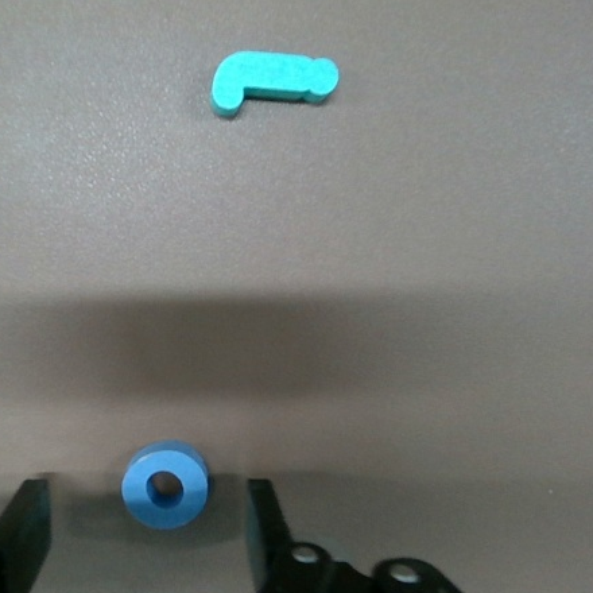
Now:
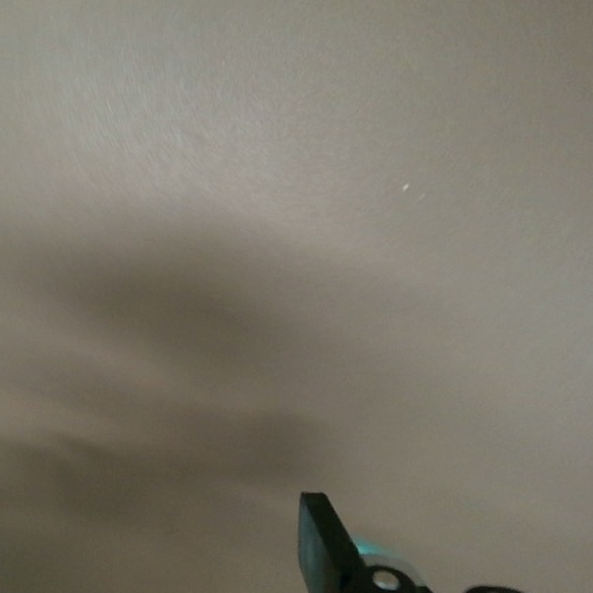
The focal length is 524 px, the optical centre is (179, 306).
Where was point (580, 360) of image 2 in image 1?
out of view
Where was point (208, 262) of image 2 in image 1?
out of view
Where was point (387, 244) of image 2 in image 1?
out of view
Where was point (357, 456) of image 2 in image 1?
out of view
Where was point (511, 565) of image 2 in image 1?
[499, 3]
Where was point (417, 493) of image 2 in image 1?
out of view
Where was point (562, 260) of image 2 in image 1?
out of view
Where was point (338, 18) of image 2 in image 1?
out of view
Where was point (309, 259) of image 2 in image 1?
out of view
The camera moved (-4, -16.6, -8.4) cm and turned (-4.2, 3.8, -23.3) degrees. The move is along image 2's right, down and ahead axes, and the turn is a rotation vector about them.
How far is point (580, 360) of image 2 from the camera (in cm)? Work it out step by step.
Match in image 1: out of view, so can't triangulate
Depth by eye ≈ 20.6 cm
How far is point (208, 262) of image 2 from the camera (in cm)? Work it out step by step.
Match in image 1: out of view, so can't triangulate
Depth by eye ≈ 19.9 cm
